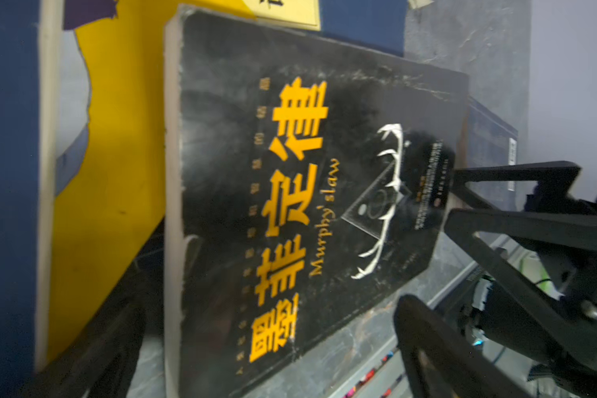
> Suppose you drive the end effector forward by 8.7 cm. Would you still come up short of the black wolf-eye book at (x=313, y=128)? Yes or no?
No.
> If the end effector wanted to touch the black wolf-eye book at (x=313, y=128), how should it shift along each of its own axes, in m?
Right 0.021 m, then up 0.051 m, then forward 0.036 m.
